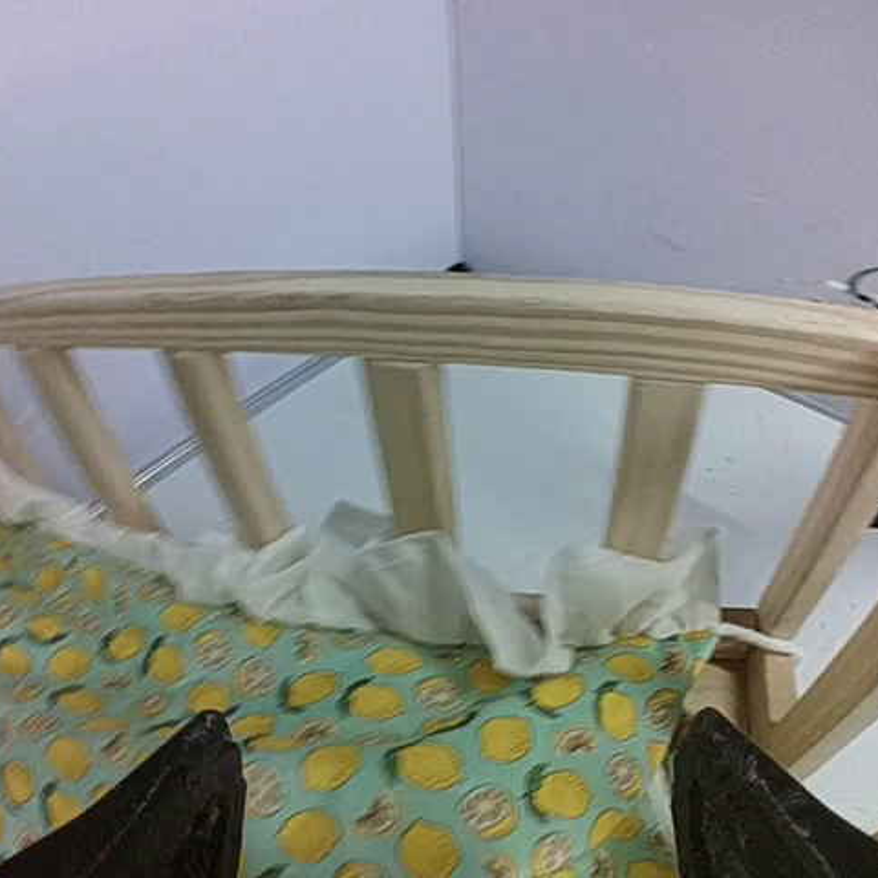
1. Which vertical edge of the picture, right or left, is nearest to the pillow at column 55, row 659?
left
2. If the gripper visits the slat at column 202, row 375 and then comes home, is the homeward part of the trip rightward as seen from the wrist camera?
yes
